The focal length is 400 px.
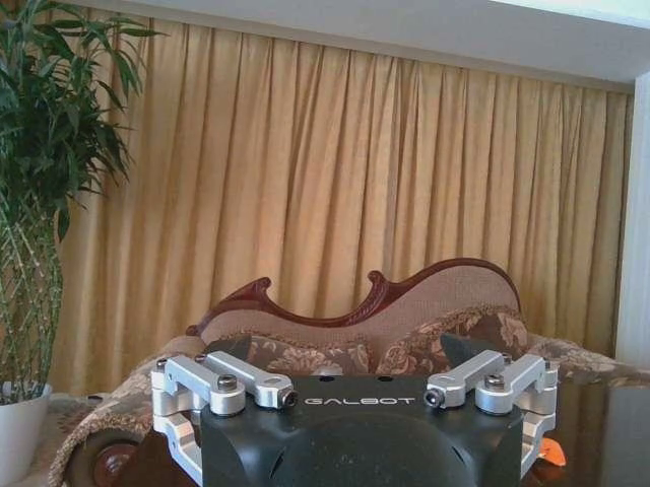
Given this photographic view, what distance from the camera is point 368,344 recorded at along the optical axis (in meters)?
1.861

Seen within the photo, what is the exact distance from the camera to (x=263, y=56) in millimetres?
2494

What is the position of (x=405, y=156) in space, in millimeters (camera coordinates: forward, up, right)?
(2641, 605, 524)

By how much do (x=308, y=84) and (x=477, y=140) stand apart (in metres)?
1.200

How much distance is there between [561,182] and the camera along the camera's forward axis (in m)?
2.781

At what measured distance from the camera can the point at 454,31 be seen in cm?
213.8

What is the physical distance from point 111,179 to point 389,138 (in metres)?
1.722

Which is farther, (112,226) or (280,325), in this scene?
(112,226)

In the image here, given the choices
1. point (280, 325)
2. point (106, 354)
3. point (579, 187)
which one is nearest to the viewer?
point (280, 325)

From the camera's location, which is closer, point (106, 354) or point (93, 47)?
point (93, 47)

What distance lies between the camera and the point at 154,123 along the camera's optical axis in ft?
7.869

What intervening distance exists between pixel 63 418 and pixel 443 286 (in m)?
2.192

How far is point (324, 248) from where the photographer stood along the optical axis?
255.3cm

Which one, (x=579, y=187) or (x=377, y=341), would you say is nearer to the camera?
(x=377, y=341)

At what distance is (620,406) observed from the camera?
0.754 meters

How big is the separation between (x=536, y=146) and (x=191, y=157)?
2323mm

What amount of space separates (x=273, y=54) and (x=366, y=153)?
84.9 centimetres

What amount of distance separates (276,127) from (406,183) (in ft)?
2.992

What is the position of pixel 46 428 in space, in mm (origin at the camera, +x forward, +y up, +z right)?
(2079, -945, -1465)

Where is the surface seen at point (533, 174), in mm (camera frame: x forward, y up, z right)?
(2781, 520, 1448)

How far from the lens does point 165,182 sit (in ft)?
7.909

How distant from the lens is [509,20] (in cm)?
197.4

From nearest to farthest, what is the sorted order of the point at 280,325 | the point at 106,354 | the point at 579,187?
the point at 280,325, the point at 106,354, the point at 579,187
